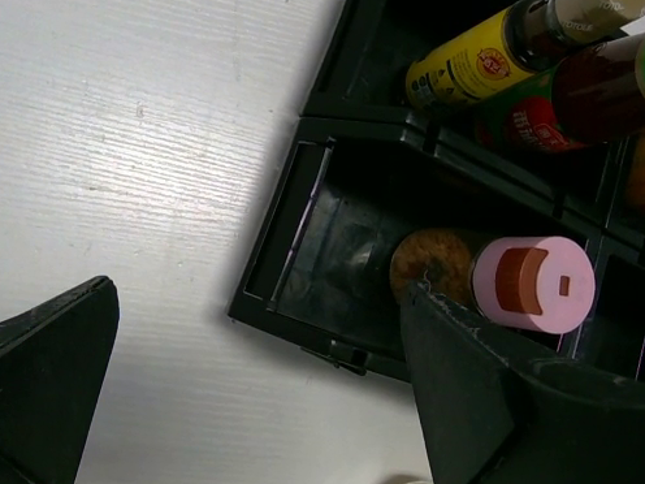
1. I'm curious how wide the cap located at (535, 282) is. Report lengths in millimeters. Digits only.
57
